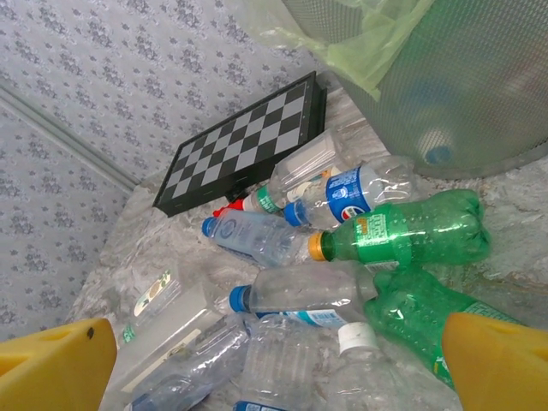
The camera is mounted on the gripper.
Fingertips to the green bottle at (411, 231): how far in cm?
21.0 centimetres
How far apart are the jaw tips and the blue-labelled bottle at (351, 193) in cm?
26.5 centimetres
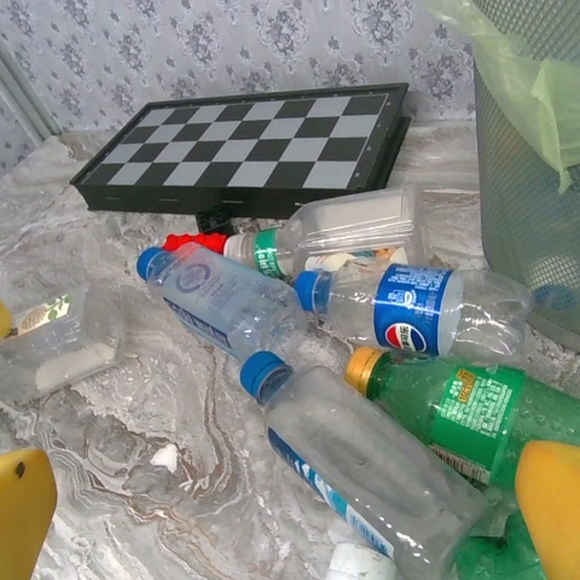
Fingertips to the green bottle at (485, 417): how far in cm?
16.6 centimetres
